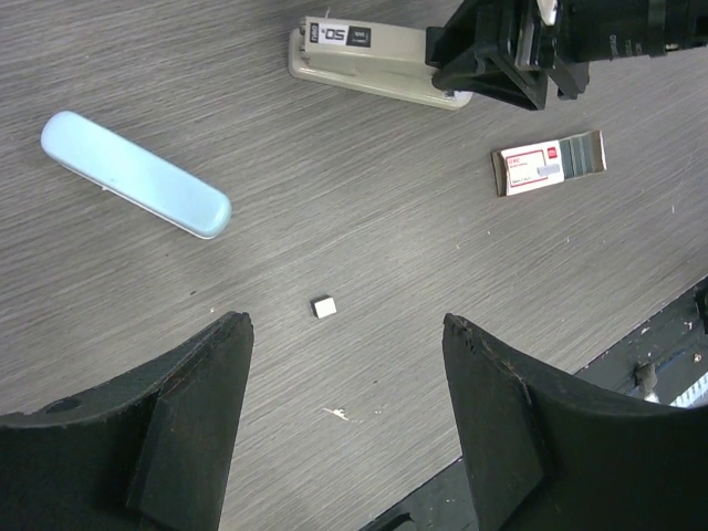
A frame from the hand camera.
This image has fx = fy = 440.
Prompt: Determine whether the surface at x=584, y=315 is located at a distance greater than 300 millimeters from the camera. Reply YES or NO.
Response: YES

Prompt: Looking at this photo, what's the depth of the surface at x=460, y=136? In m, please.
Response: 0.364 meters

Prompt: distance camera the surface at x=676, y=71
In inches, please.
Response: 18.2 inches

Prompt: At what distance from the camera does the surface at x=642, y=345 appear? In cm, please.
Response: 46.8 centimeters

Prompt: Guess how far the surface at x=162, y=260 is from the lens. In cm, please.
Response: 28.4 centimeters

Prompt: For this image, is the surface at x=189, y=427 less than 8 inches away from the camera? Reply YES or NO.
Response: YES

